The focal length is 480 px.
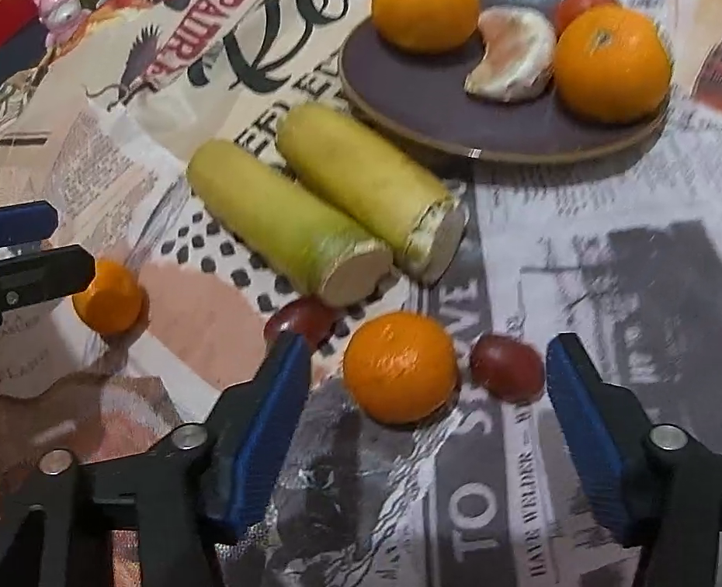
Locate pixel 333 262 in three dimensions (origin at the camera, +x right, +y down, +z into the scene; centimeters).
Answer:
(-1.0, -1.1, 16.9)

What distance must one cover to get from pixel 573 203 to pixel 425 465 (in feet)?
0.432

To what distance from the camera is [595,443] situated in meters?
0.078

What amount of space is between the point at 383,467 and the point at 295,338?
0.066 metres

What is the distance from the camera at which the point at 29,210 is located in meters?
0.187

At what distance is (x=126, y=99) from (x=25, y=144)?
0.156 m

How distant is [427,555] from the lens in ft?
0.441

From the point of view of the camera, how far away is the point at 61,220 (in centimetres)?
24.7

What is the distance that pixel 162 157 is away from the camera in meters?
0.271

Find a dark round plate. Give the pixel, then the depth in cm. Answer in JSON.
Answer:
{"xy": [439, 108], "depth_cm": 23.9}

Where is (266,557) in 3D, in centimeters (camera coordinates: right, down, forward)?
(-3.2, 8.4, 13.5)

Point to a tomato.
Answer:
[581, 6]

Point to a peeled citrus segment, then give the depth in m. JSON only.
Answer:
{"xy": [512, 53], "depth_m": 0.234}

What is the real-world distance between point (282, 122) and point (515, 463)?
184 millimetres

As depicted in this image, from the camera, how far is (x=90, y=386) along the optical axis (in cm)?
18.7

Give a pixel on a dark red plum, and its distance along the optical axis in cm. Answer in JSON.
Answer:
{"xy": [507, 366], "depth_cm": 15.4}

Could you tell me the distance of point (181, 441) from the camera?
3.15 inches

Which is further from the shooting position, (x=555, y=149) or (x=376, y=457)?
(x=555, y=149)

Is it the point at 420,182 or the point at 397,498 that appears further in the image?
the point at 420,182

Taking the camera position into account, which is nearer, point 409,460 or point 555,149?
point 409,460

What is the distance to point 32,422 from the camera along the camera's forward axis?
17.9 cm
